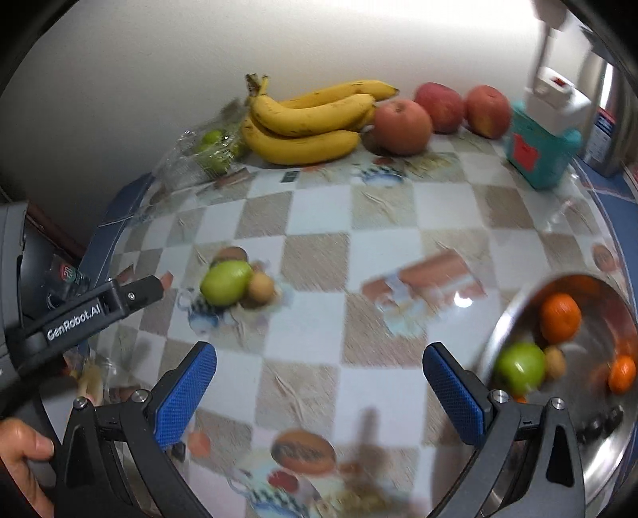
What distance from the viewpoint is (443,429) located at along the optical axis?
0.447 ft

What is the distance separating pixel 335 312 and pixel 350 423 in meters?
0.093

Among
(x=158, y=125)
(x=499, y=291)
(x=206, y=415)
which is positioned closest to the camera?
(x=499, y=291)

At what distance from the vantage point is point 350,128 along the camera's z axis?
273 mm

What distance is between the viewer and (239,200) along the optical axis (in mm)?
302

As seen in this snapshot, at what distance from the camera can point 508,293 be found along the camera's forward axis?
6.42 inches

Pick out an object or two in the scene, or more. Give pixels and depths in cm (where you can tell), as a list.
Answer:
- small tan fruit (261, 288): 21.0 cm
- teal box (538, 152)
- steel bowl (507, 319): 12.9 cm
- green fruit (520, 367)

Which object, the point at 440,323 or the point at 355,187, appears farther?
the point at 355,187

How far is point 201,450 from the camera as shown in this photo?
0.557 ft

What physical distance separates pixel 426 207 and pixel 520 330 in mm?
147

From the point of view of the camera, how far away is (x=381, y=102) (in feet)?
0.881

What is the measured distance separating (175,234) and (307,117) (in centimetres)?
24.5

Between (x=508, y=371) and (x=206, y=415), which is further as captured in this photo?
(x=206, y=415)

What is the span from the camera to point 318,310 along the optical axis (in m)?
0.208

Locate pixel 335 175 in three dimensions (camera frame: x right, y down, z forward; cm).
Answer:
(2.2, -11.8, 27.3)

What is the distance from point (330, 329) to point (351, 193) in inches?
5.82

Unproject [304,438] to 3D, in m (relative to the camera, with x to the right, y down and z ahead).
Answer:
(-0.011, 0.129, 0.161)

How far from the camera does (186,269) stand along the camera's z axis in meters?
0.276
